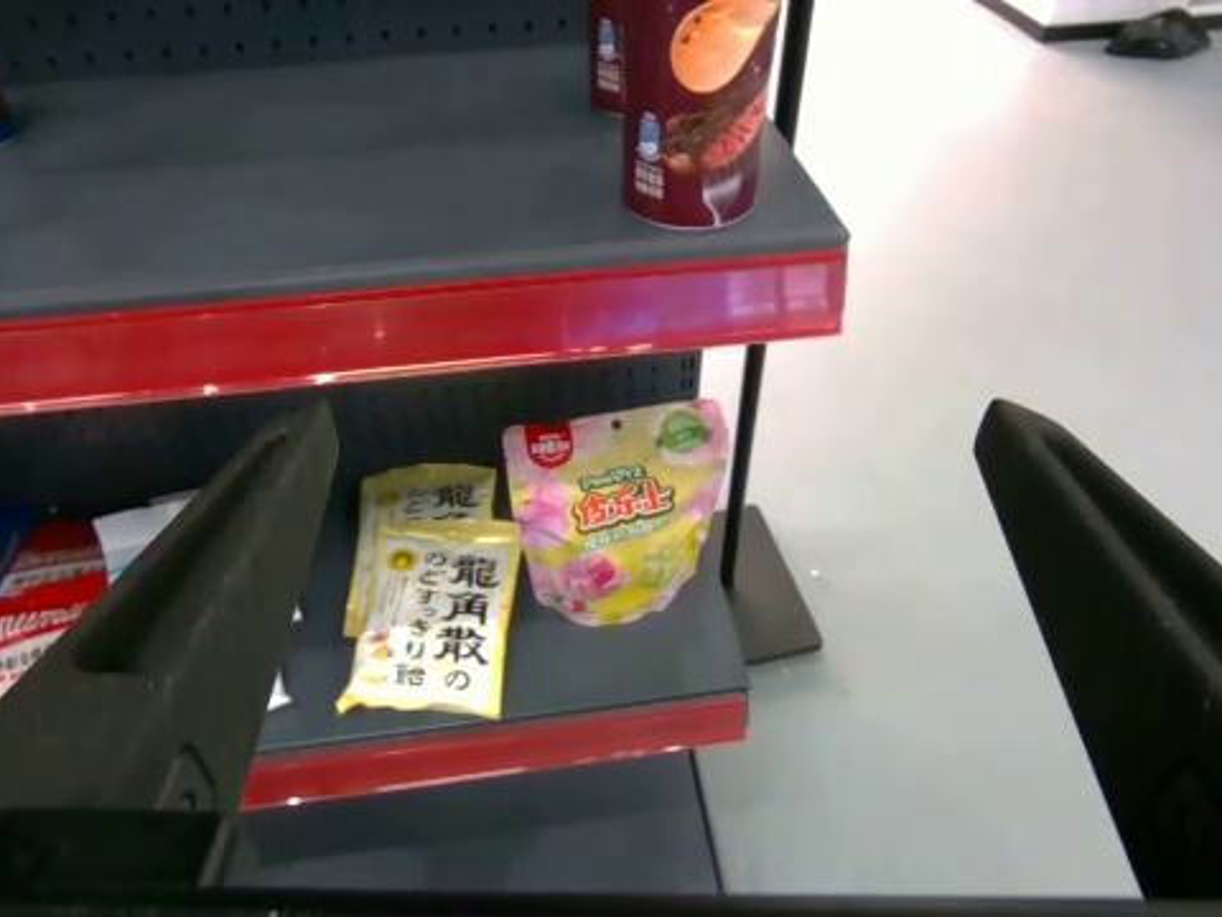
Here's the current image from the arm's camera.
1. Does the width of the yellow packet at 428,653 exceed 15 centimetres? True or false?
false
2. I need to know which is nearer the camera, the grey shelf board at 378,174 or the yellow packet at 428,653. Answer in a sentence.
Between the grey shelf board at 378,174 and the yellow packet at 428,653, the one more in the foreground is the grey shelf board.
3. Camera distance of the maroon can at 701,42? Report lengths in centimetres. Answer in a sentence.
In this image, the depth of the maroon can at 701,42 is roughly 33.6 centimetres.
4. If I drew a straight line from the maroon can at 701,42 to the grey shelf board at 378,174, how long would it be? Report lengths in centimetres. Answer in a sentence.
The grey shelf board at 378,174 lies at a distance from the maroon can at 701,42 of about 19.4 centimetres.
